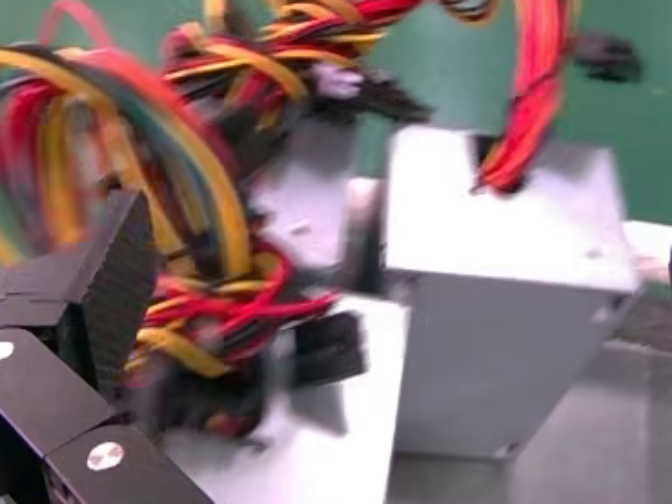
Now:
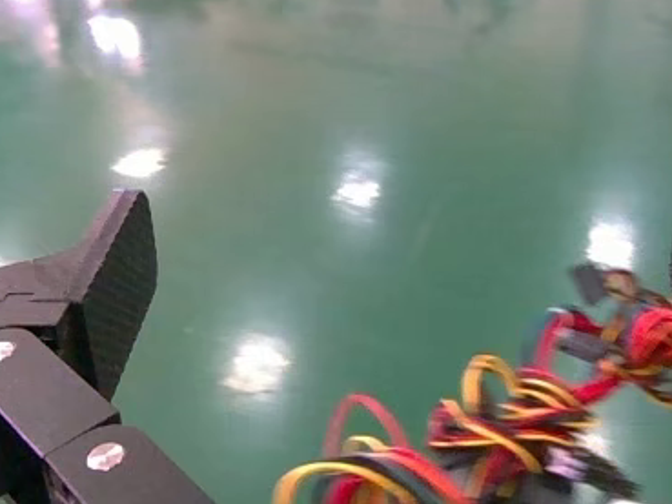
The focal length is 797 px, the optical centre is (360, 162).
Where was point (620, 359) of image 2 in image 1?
out of view
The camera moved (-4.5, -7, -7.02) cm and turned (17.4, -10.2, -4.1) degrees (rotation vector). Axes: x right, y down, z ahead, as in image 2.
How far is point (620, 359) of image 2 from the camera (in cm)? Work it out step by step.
In image 1: out of view, so can't triangulate
Estimated depth ≈ 37.5 cm
